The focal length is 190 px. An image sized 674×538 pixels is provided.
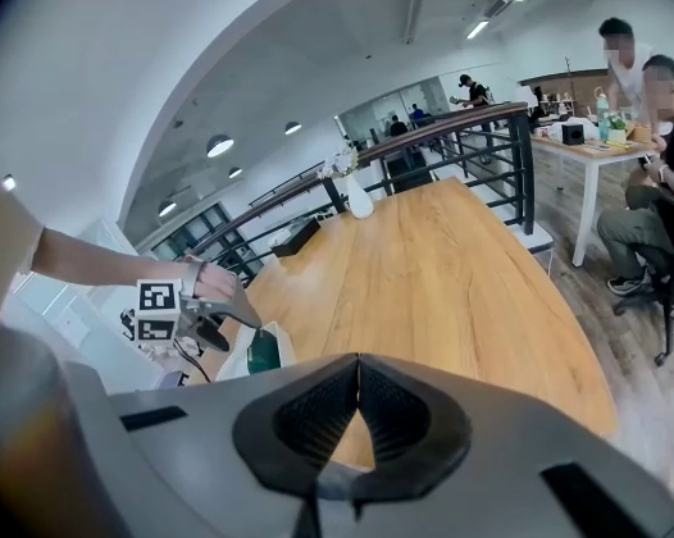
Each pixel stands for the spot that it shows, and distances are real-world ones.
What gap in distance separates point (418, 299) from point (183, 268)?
431mm

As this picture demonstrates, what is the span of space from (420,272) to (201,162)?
22.557 ft

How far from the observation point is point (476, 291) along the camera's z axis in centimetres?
30.8

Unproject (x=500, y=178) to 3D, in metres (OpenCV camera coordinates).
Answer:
(0.998, -0.562, 0.877)

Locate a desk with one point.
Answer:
[592, 153]

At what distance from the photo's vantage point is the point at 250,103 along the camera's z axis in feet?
12.49

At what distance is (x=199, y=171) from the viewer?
4.95m

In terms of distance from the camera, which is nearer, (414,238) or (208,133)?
(414,238)

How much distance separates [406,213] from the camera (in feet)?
2.25

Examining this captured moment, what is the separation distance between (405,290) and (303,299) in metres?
0.32

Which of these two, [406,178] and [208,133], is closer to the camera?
[406,178]

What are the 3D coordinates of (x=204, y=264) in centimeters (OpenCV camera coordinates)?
(-22.9, -0.6, 30.7)

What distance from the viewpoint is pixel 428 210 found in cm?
62.4

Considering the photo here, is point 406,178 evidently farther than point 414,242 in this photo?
Yes

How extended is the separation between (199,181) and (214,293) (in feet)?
22.43

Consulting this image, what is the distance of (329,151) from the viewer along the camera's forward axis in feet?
19.00

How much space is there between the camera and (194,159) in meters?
4.46

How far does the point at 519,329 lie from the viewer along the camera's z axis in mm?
213
